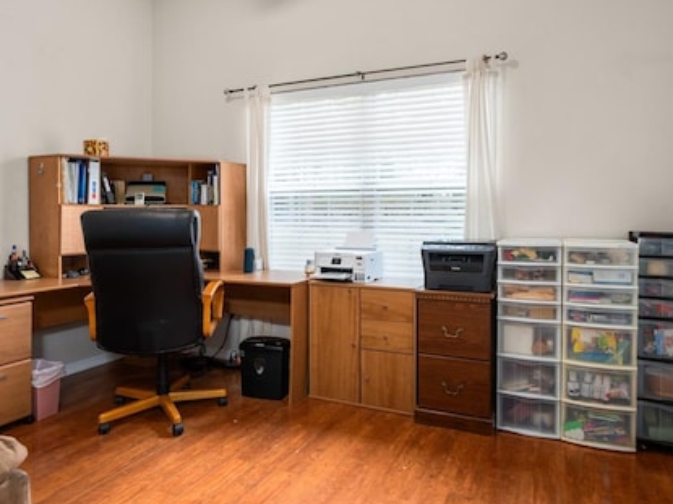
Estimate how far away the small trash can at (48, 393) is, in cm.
267.1
